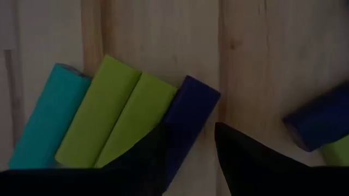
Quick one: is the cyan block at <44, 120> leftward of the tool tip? yes
